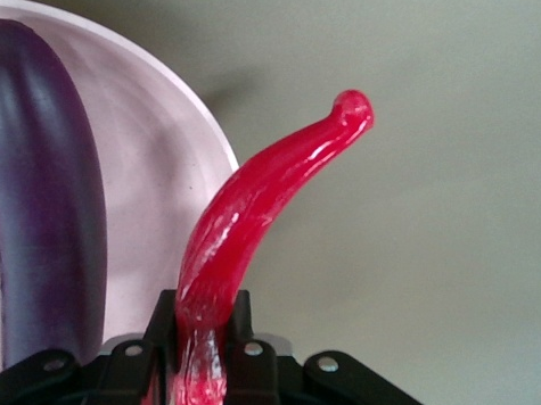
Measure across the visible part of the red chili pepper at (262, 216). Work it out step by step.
Physical size: about 9.3 cm
Endpoints: (173, 388), (311, 124)
Size in pixels = sqrt((311 - 173)^2 + (388 - 124)^2) = 298 px
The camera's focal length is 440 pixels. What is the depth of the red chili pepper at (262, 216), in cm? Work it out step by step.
Depth = focal length * physical size / size in pixels = 440 * 9.3 / 298 = 13.7 cm
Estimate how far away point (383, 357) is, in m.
0.302
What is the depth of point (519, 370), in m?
0.360
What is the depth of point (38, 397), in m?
0.100
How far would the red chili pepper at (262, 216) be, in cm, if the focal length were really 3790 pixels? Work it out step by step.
Depth = focal length * physical size / size in pixels = 3790 * 9.3 / 298 = 118.3 cm
